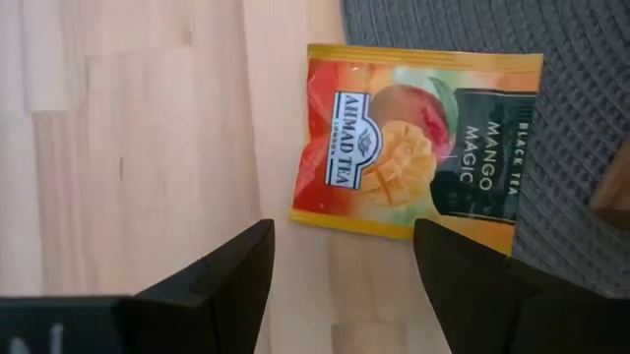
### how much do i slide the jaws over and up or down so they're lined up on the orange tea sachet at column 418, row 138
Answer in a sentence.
Centering the claw on the orange tea sachet at column 418, row 138 means moving it 1.0 inches to the right and 1.2 inches up.

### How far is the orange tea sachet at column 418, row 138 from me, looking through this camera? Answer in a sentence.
The orange tea sachet at column 418, row 138 is at a depth of 4.3 inches.

